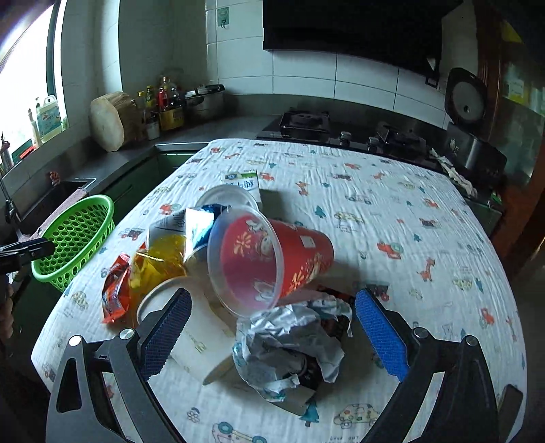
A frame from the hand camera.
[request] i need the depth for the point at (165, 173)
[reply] The depth is 0.821 meters.
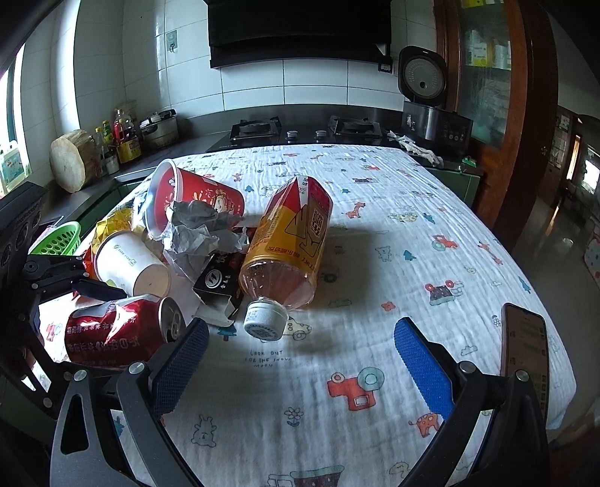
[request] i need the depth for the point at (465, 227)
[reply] The depth is 0.304 meters.
